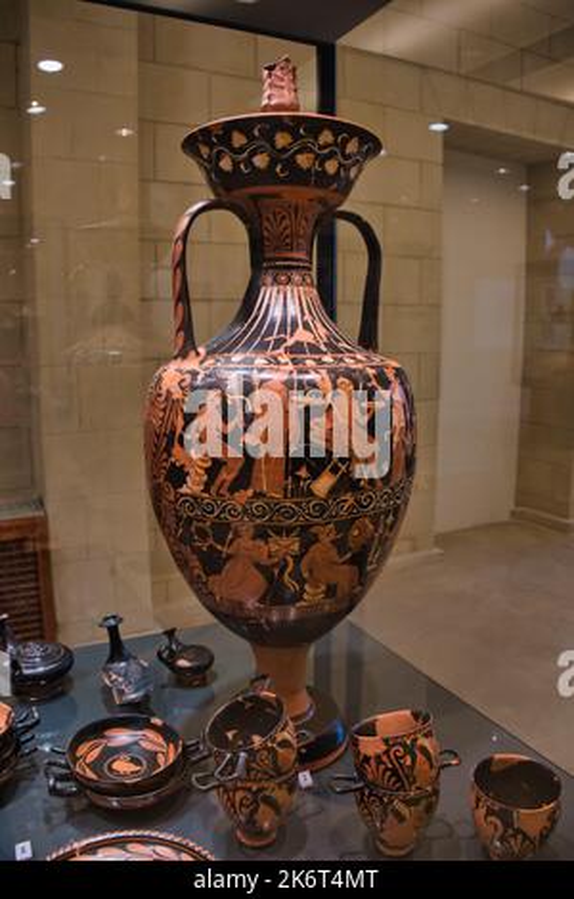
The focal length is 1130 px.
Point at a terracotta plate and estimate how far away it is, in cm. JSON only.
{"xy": [132, 848], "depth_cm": 108.4}
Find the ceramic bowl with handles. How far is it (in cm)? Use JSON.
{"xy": [398, 750], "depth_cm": 111.7}
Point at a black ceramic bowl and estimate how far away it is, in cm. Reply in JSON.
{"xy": [123, 754], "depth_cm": 123.4}
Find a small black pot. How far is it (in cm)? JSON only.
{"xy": [186, 658], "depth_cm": 145.4}
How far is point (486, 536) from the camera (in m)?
1.914
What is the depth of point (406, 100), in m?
1.832
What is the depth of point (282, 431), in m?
1.108
